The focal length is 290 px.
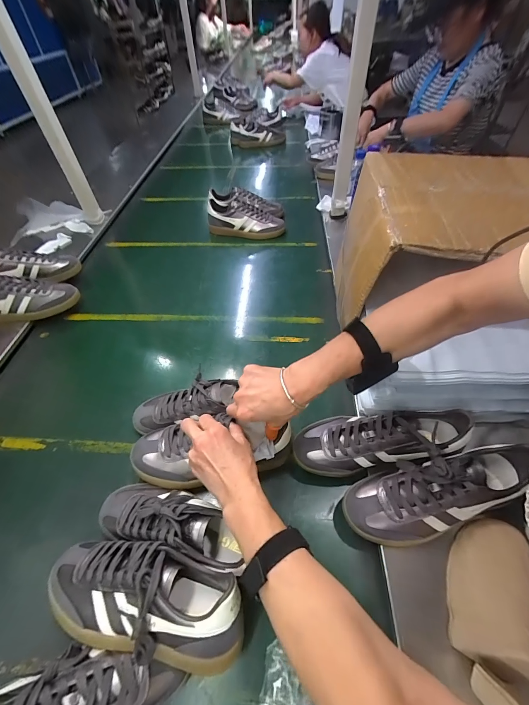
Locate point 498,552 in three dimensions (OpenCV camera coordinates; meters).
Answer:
(0.296, 0.253, 0.373)

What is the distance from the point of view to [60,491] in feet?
1.621

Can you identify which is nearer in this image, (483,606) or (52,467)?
(483,606)

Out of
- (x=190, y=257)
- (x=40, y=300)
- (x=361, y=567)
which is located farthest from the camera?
(x=190, y=257)

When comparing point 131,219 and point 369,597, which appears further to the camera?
point 131,219

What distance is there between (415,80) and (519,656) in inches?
68.86

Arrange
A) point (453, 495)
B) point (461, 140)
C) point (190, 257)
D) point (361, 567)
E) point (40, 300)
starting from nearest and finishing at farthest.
point (453, 495)
point (361, 567)
point (40, 300)
point (190, 257)
point (461, 140)

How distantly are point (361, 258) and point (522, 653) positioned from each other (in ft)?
1.634

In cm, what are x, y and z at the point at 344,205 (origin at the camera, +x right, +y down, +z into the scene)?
(26.1, -48.3, 96.5)

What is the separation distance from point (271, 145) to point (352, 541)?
1.964 meters

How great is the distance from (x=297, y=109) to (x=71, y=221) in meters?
2.047

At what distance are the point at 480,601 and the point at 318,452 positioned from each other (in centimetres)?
24.0

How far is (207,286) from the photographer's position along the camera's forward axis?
0.840 meters

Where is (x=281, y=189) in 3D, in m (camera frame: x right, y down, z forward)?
(0.076, -0.737, 1.331)

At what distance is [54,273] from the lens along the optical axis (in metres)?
0.821

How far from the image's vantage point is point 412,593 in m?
0.636

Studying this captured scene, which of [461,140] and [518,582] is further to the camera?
[461,140]

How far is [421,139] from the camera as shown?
3.583 ft

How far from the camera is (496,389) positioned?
17.82 inches

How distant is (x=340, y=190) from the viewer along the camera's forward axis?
3.262 feet

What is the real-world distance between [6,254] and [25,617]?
80.7 centimetres

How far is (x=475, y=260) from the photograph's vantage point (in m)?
0.399

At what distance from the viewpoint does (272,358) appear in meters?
0.675
